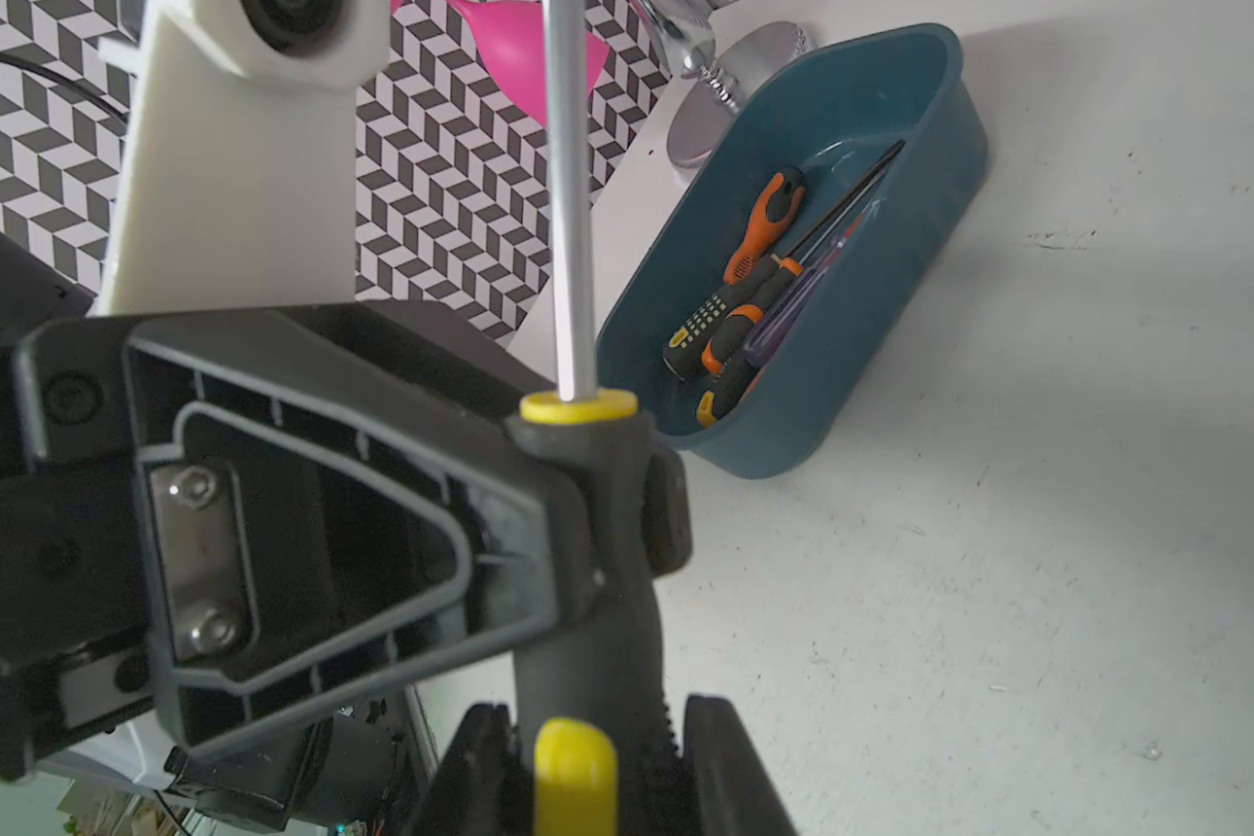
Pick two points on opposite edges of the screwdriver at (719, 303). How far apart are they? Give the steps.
Physical size ~ 14.5 cm
Endpoints: (675, 375), (801, 175)
Apparent size = sqrt((801 - 675)**2 + (375 - 175)**2) = 236 px
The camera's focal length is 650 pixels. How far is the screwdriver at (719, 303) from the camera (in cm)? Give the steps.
Distance = focal length * physical size / apparent size = 650 * 14.5 / 236 = 39.9 cm
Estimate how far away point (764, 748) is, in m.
0.27
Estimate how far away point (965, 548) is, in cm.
24.7
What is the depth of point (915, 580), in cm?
25.5
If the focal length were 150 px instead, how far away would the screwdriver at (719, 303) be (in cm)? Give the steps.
Distance = focal length * physical size / apparent size = 150 * 14.5 / 236 = 9.2 cm
